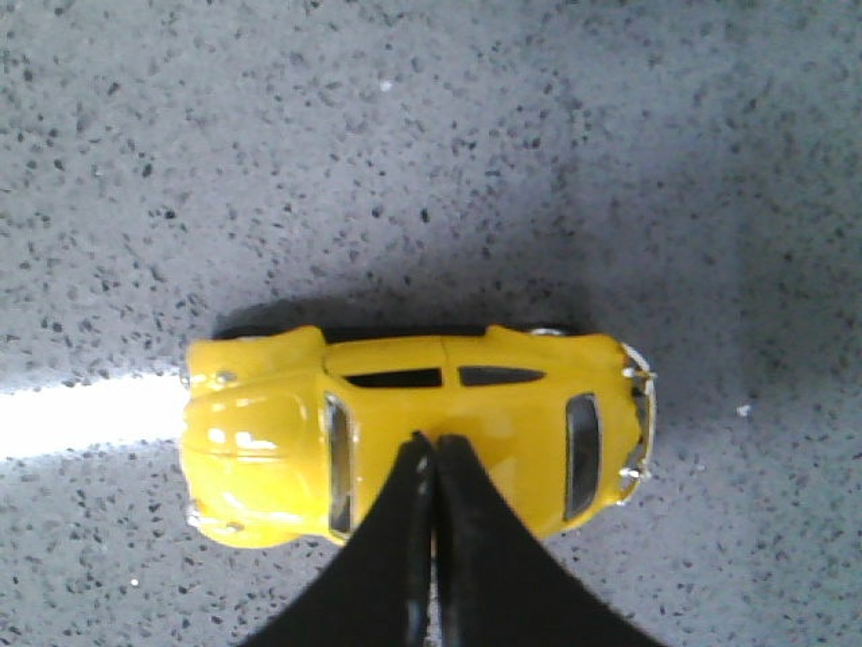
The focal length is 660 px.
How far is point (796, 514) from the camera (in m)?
0.182
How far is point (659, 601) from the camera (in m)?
0.182
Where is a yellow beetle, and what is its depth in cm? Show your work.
Pixel: (298, 418)
Opposite edges: (183, 440), (654, 423)
Apparent size = sqrt((654 - 183)^2 + (440 - 423)^2) = 471 px
Actual size ≈ 10.0 cm
Depth = focal length * actual size / apparent size = 660 * 10.0 / 471 = 14.0 cm
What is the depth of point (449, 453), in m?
0.107
